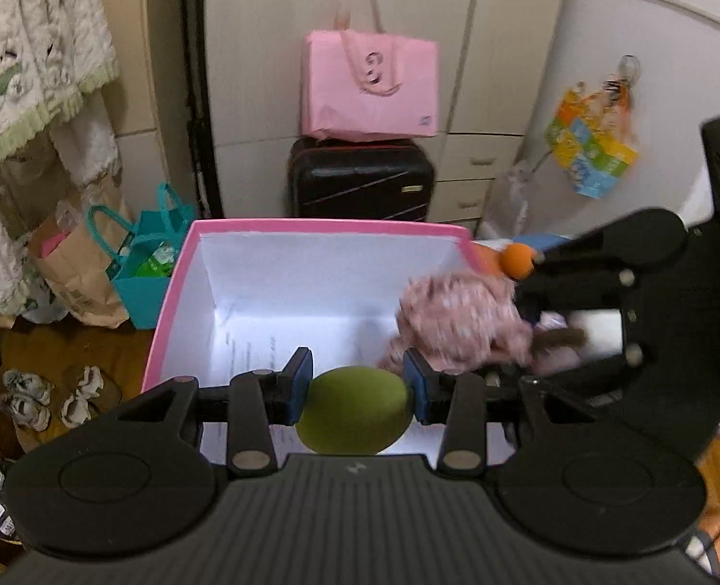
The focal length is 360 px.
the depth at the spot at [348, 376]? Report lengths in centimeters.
The spot at [348, 376] lies at roughly 13.4cm from the camera.
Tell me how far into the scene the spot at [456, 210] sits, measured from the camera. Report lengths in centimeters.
From the lens, the spot at [456, 210] is about 129.1cm away.
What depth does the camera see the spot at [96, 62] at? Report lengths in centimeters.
The camera sees the spot at [96, 62] at a depth of 50.9cm.
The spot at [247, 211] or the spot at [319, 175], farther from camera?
Of the spot at [247, 211] and the spot at [319, 175], the one farther from the camera is the spot at [247, 211].
